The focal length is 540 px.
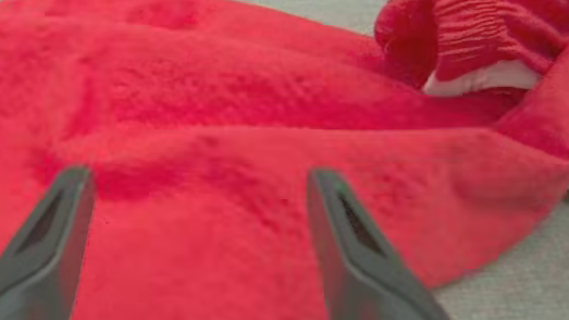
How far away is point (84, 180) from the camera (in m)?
0.092

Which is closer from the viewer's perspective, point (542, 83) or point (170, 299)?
point (170, 299)

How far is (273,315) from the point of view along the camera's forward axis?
0.527ft

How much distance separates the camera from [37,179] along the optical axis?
0.184m

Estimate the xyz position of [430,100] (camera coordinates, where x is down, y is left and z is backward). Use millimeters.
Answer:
(-22, -54, -213)

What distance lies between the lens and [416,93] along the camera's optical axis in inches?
8.67

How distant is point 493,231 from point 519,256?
1.9 cm

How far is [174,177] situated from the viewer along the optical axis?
0.179 meters

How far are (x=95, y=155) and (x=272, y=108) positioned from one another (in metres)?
0.071

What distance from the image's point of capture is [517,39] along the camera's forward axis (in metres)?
0.194

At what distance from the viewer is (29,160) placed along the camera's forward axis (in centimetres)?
18.9

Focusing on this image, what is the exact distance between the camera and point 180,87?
20.2cm

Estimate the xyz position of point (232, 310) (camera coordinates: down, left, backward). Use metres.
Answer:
(0.045, 0.015, -0.158)

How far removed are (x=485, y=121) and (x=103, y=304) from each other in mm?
151

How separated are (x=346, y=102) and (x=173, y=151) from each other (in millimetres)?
74

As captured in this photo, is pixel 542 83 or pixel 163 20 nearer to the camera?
pixel 542 83

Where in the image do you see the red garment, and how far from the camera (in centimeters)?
[139, 142], 18.8 centimeters

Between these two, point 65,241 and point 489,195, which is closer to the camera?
point 65,241
